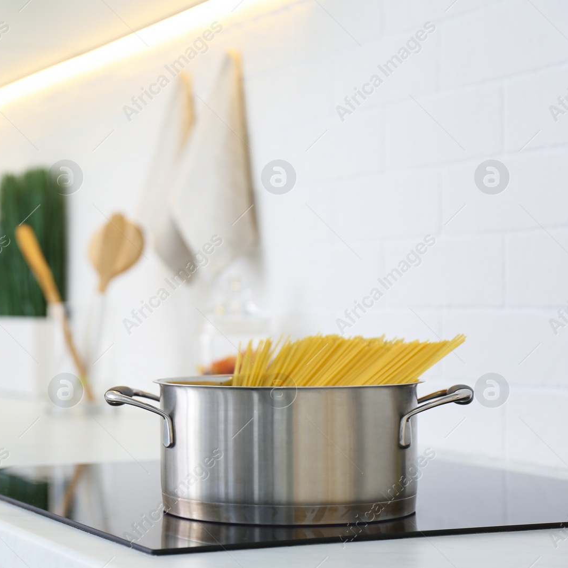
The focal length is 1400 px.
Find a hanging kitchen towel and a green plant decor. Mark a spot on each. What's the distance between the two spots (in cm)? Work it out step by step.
Hanging kitchen towel: at (217, 176), depth ≈ 192.5 cm
Green plant decor: at (49, 234), depth ≈ 249.4 cm
Gap across the image ≈ 28.7 cm
Depth gap = 249.4 − 192.5 = 56.9 cm
Total distance = √(gap across the image² + depth gap²) = √(28.7² + 56.9²) = 63.7 cm
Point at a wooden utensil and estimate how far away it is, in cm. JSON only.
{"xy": [50, 292], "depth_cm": 226.0}
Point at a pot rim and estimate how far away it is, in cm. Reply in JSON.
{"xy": [295, 387], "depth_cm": 125.1}
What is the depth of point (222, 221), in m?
1.914
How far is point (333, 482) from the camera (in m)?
1.251
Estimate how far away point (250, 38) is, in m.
1.966
